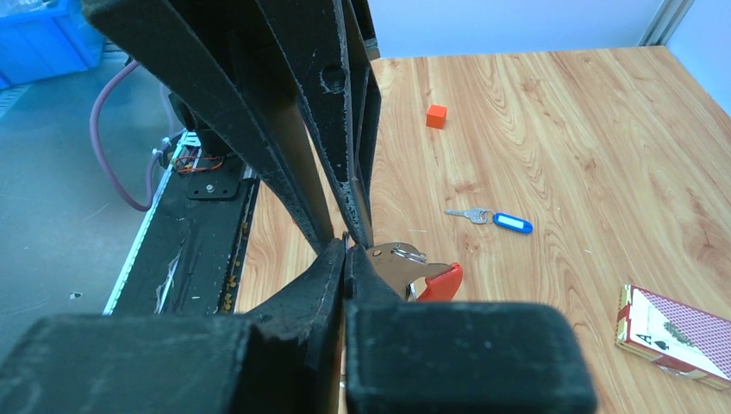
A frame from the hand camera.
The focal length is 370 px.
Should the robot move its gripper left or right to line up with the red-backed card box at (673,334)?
right
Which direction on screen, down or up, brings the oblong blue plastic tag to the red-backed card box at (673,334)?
down
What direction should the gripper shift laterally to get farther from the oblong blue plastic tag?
left
